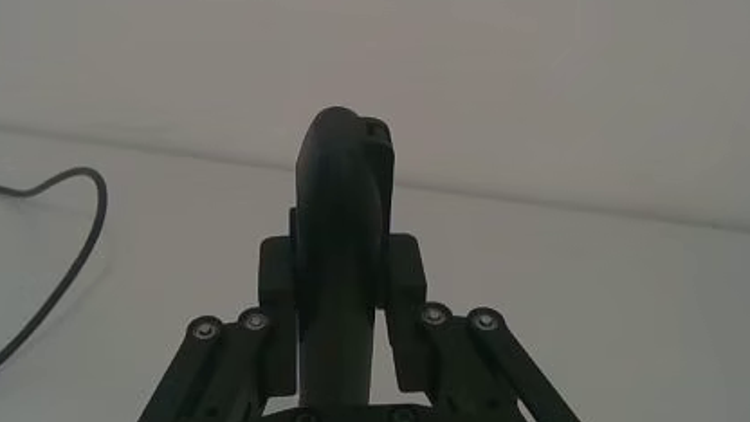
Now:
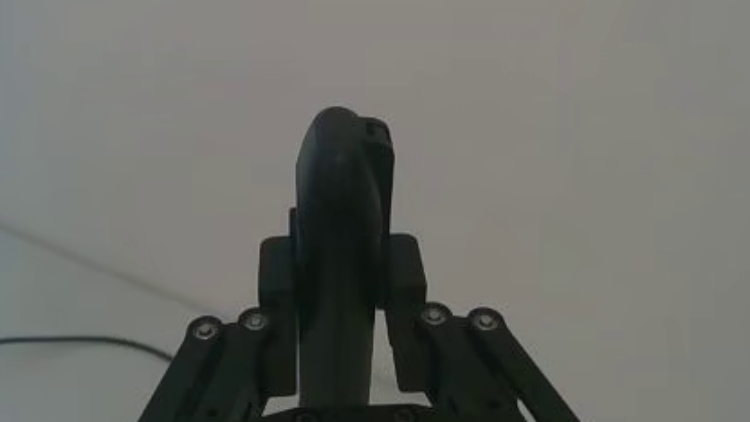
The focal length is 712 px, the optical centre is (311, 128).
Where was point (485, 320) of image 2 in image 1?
on the gripper
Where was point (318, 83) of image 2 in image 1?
out of view
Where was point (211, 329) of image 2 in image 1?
on the gripper
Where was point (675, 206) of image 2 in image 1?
out of view
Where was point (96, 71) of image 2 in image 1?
out of view
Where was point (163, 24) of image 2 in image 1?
out of view
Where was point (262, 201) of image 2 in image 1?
out of view
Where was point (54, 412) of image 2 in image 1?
out of view
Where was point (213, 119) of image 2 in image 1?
out of view
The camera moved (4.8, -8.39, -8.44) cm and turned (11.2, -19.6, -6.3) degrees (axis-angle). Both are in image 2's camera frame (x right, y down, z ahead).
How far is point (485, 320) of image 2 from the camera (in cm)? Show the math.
Match in image 1: it moves with the camera, so can't triangulate
Depth by eye ≈ 14.7 cm
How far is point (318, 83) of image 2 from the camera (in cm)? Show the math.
Match in image 1: out of view, so can't triangulate
Depth by eye ≈ 57.2 cm
